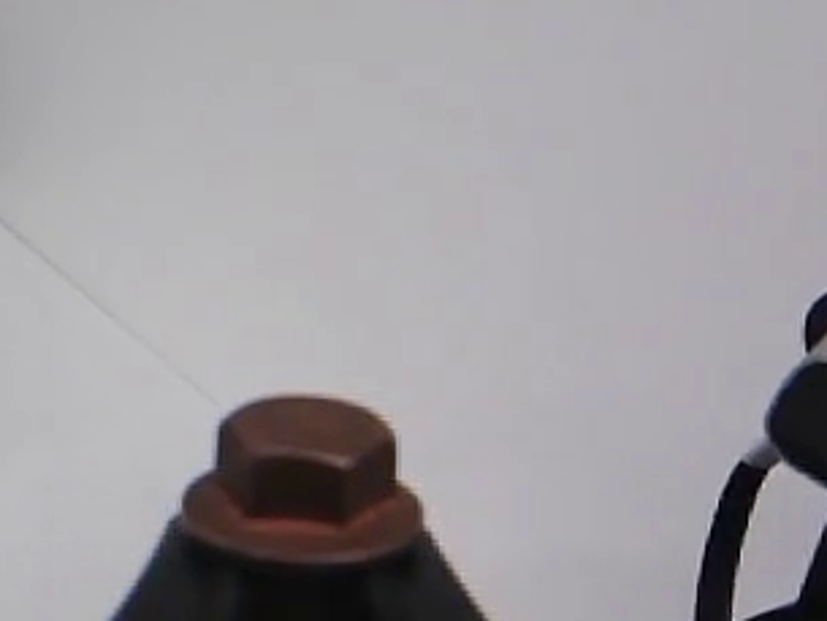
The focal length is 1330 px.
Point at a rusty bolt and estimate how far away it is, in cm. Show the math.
Position in the image: (305, 492)
Edge pixels: (199, 481), (397, 481)
Size in the image = 397 − 199 = 198 px
True size ≈ 1.6 cm
Depth = focal length × true size ÷ size in the image = 1330 × 1.6 ÷ 198 = 10.7 cm
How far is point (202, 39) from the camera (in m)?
0.788
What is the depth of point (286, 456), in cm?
10.5
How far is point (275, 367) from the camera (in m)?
0.795
